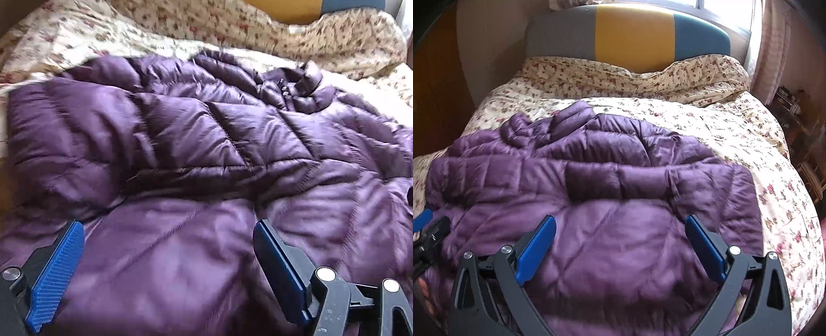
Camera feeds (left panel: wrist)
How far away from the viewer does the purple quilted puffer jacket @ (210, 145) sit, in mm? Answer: Around 148mm.
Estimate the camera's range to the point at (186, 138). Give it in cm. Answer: Maybe 14.5cm.
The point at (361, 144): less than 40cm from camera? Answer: yes
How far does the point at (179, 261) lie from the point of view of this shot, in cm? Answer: Looks like 11.0cm.
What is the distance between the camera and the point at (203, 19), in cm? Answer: Roughly 65.6cm from the viewpoint.
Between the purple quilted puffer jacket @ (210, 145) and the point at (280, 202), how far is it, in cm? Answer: roughly 5.4cm
